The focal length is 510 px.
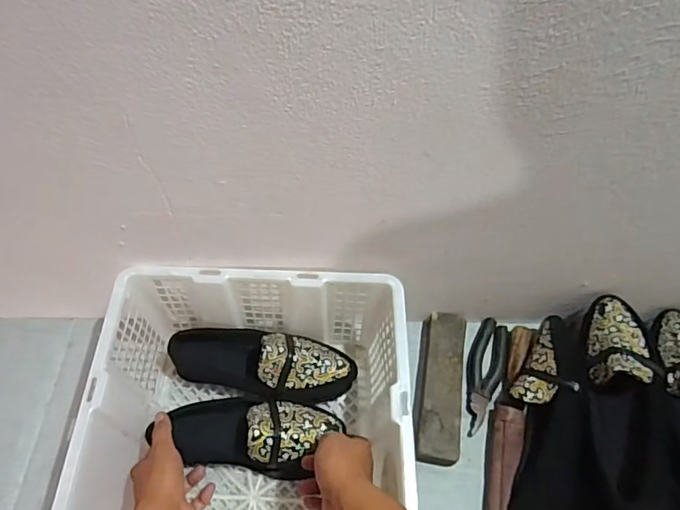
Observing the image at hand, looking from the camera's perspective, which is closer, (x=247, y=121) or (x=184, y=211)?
(x=247, y=121)

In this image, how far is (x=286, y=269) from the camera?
60.9cm

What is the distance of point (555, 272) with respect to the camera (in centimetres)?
64.9

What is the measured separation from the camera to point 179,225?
54.2 centimetres

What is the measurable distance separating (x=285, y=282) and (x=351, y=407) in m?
0.205

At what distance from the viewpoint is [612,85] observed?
40.2 cm

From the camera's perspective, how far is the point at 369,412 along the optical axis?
683 millimetres

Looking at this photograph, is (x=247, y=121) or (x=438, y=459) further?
(x=438, y=459)

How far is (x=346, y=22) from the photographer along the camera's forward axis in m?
0.348

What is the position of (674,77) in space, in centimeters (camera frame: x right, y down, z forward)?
(24.7, -13.2, 39.9)

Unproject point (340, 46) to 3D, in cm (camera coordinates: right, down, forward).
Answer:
(0.0, -14.8, 36.4)

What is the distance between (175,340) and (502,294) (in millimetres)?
437

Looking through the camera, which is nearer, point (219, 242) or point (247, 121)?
point (247, 121)

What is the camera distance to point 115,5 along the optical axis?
0.327 metres

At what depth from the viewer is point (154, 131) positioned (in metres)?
0.428

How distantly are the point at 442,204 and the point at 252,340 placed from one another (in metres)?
0.329

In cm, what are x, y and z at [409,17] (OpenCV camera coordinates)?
(4.6, -15.9, 34.6)

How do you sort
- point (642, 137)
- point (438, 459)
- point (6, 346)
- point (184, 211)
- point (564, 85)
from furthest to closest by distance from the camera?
point (6, 346) → point (438, 459) → point (184, 211) → point (642, 137) → point (564, 85)

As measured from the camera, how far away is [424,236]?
1.900 feet

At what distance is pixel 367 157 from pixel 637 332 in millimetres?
413

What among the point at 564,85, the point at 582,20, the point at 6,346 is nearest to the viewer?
the point at 582,20

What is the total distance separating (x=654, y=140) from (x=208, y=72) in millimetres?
374

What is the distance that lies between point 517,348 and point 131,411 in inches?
20.31
